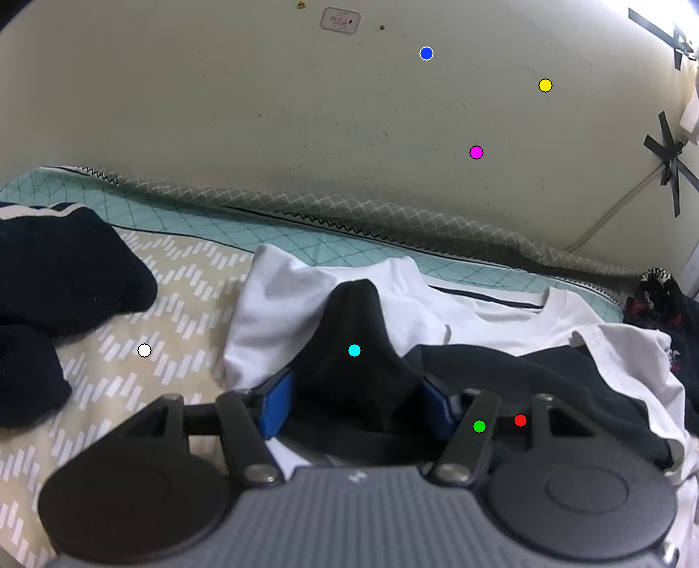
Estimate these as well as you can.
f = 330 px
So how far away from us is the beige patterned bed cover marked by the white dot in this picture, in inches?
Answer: 6.5
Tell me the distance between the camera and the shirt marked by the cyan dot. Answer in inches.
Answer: 5.1
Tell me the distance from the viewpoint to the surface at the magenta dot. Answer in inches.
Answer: 12.1
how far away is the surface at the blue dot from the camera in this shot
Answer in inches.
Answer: 9.5
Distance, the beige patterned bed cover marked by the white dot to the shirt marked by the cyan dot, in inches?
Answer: 5.1
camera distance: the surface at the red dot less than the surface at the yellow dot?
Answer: Yes
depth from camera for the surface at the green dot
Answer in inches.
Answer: 2.9
